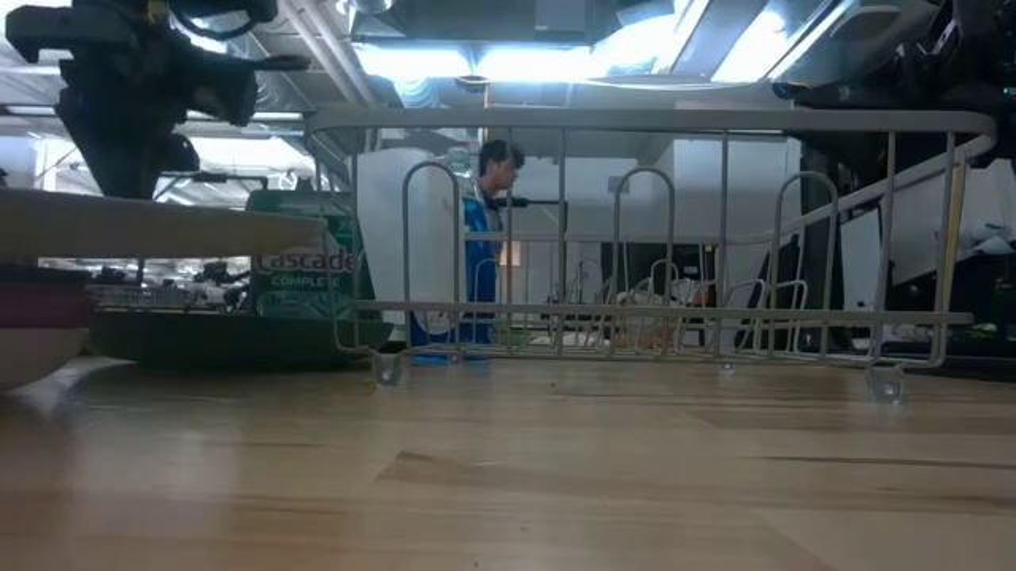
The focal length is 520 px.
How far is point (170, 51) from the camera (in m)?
0.359
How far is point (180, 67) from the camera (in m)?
0.361
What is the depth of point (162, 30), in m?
0.361
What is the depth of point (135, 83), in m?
0.340
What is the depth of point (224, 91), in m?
0.367
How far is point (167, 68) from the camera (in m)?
0.361
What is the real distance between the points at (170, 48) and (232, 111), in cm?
5.4
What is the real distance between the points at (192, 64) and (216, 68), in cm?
1.5
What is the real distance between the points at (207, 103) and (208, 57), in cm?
3.8
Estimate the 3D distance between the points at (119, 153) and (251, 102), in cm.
9.9
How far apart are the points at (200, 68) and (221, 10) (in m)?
0.057
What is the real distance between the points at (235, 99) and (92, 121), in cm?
8.7
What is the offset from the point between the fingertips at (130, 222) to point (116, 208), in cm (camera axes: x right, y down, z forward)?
-0.5, -0.9, -0.7
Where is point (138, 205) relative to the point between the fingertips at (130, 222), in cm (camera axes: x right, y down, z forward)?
0.7, -1.2, -0.2
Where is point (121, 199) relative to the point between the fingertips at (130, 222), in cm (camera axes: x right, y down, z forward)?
-0.2, -1.5, -0.6
